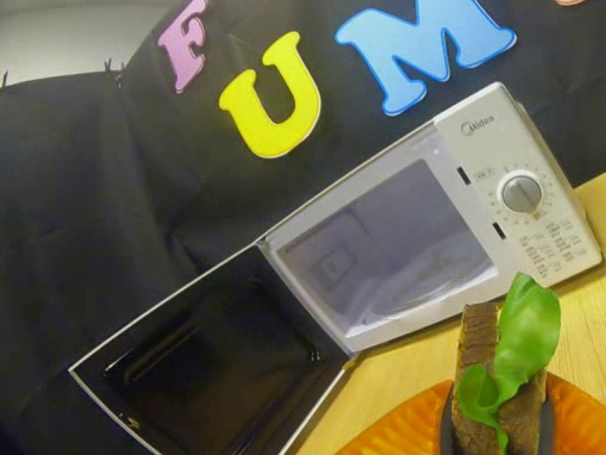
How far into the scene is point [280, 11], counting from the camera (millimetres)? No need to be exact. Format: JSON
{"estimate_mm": 957}

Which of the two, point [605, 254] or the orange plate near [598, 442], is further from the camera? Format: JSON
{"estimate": "point [605, 254]"}

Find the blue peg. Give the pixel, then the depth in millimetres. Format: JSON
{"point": null, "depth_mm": null}

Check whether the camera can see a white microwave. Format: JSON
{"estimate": true}

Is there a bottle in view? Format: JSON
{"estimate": false}

